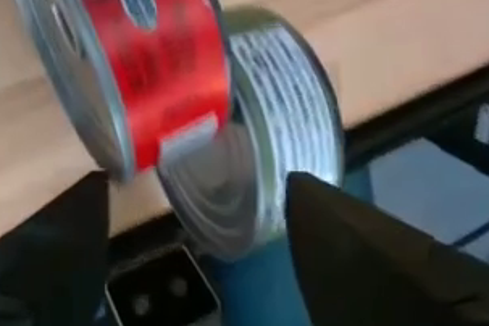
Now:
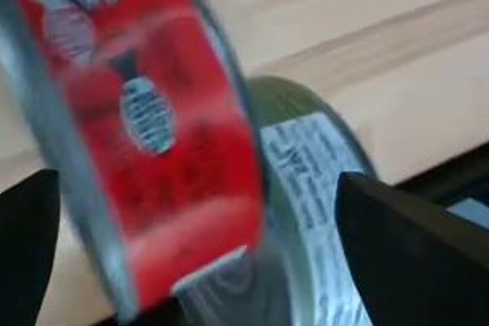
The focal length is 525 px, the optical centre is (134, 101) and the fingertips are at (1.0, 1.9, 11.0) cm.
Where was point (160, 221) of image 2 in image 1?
[149, 88]
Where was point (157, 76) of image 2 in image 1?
out of view
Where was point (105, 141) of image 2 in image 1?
[107, 21]
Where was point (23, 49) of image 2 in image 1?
out of view
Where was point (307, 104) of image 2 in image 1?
[272, 20]
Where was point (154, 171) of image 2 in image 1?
[145, 44]
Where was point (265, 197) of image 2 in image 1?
[231, 77]
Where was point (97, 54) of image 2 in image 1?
out of view
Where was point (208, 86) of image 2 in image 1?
out of view
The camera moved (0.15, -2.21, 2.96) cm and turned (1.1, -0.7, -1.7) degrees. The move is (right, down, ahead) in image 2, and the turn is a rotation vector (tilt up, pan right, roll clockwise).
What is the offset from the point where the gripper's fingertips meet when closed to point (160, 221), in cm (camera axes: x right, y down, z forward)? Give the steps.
In image 1: (149, 88)
Lens distortion: small
With the camera's turn undone = (149, 88) rotated by (-1.1, 0.7, 1.7) degrees = (156, 99)
Shift in y = 99 − 221 = -122 px
Pixels from centre = 99 − 101 = -2 px
Depth = (focal length × move down − pixels from centre × move ahead) / shift = (525 × (-2.21) − (-2) × 2.96) / (-122) = (-1160.25 − (-5.92)) / (-122) = -1154.33 / (-122) = 9.5 cm
Right of the camera = (x − centre x) × depth / focal length = (160 − 134) × 9.5 / 525 = 0.5 cm
Down from the camera = (y − centre y) × depth / focal length = (221 − 101) × 9.5 / 525 = 2.2 cm
From the fingertips = (right, down, depth) − fingertips = (0.5, 2.2, 9.5) − (1.0, 1.9, 11.0) = (-0.5, 0.3, -1.5) cm
Would closing now pinch that exact spot? yes
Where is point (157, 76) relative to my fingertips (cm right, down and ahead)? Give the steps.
In image 1: out of view, so can't triangulate
Depth by eye ≈ 9.7 cm
Right of the camera = (x − centre x) × depth / focal length = (157 − 134) × 9.7 / 525 = 0.4 cm
Down from the camera = (y − centre y) × depth / focal length = (76 − 101) × 9.7 / 525 = -0.5 cm
From the fingertips = (right, down, depth) − fingertips = (0.4, -0.5, 9.7) − (1.0, 1.9, 11.0) = (-0.6, -2.4, -1.3) cm
Would closing now pinch that exact spot? no
